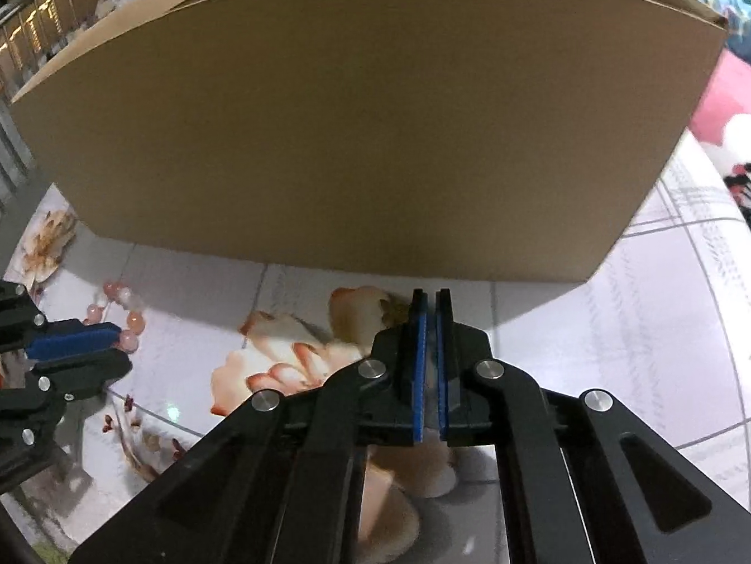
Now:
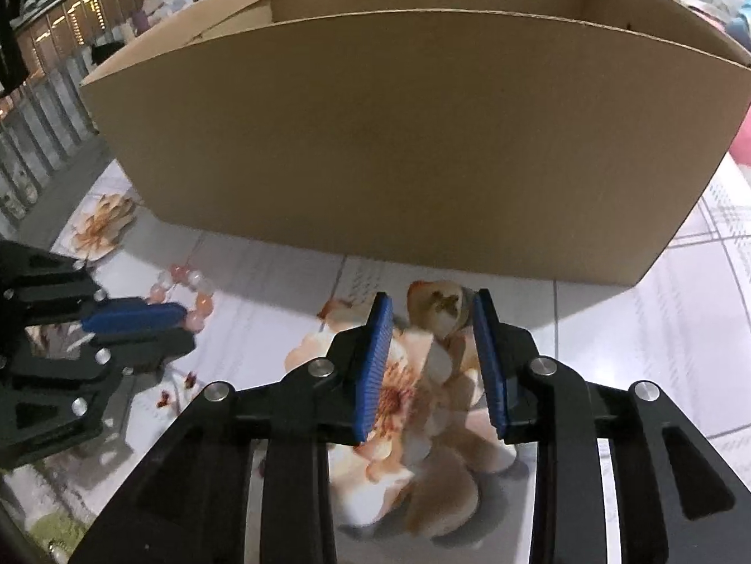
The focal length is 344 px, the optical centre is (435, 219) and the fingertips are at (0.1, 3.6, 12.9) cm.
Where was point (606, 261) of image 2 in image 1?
[554, 255]
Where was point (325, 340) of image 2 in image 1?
[249, 356]
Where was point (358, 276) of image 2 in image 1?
[278, 286]
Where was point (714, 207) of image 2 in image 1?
[675, 189]
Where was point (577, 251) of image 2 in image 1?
[522, 245]
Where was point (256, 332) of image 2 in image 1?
[184, 350]
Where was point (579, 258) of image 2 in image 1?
[523, 253]
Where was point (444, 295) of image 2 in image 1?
[369, 302]
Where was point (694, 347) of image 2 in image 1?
[656, 346]
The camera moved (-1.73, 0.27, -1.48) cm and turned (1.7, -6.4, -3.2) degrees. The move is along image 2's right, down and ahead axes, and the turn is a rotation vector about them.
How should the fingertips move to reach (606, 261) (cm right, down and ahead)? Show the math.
In image 1: (554, 255)
Lens distortion: too large to triangulate
Estimated depth ≈ 13.1 cm
Right of the camera ≈ 7.1 cm
Down from the camera ≈ 1.8 cm
Offset = (right, down, depth) − fingertips = (7.1, 1.8, 13.1) − (0.1, 3.6, 12.9) = (7.0, -1.8, 0.2) cm
Between the fingers? no
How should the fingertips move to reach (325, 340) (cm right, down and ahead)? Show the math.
In image 1: (249, 356)
Lens distortion: too large to triangulate
Estimated depth ≈ 13.5 cm
Right of the camera ≈ -4.7 cm
Down from the camera ≈ 5.2 cm
Offset = (right, down, depth) − fingertips = (-4.7, 5.2, 13.5) − (0.1, 3.6, 12.9) = (-4.8, 1.6, 0.6) cm
Between the fingers? maybe
